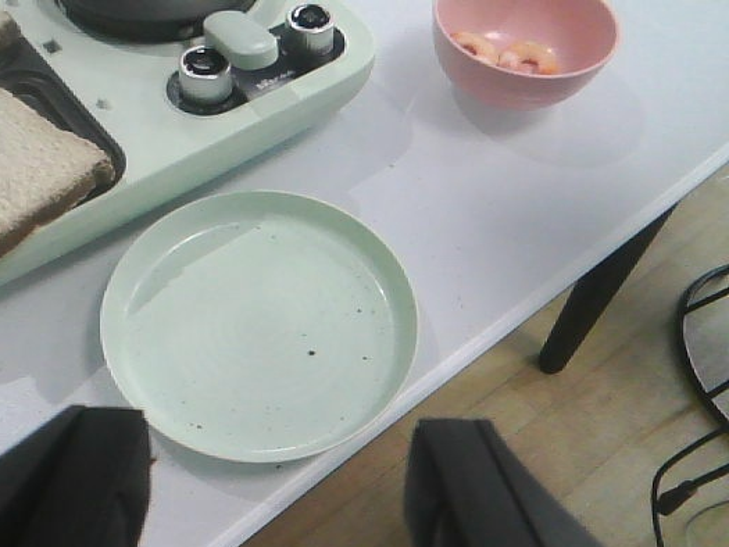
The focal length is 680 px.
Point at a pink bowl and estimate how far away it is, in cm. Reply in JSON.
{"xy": [579, 28], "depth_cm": 52.5}
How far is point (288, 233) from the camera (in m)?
0.450
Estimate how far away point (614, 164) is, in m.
0.504
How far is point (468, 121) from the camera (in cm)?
52.3
